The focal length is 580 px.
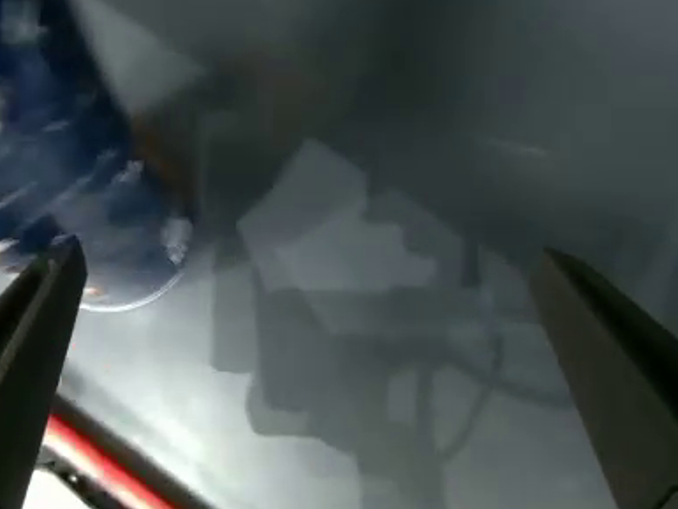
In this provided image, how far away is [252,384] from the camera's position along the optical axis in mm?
220

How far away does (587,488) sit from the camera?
0.733ft

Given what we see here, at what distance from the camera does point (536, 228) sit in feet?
0.796

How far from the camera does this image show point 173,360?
22.0 centimetres

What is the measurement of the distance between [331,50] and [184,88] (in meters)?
0.066

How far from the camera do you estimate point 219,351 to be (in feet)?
0.727

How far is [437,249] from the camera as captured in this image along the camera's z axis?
0.238m

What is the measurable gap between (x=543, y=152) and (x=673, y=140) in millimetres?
53

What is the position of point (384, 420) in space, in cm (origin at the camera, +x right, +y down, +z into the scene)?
(1.7, 6.4, 22.2)

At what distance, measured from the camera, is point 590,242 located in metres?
0.243

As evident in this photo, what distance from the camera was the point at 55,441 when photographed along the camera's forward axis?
0.690 ft

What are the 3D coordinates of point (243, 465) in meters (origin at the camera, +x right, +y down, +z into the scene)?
(-0.036, 0.081, 0.213)

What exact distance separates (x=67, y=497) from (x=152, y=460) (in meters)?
0.035

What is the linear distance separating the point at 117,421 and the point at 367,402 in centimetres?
9.7

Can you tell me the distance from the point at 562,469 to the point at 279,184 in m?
0.156

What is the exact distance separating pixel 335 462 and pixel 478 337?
0.074 metres

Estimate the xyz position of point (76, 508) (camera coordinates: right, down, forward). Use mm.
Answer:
(-100, 97, 205)

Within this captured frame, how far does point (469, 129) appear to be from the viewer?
0.816 ft
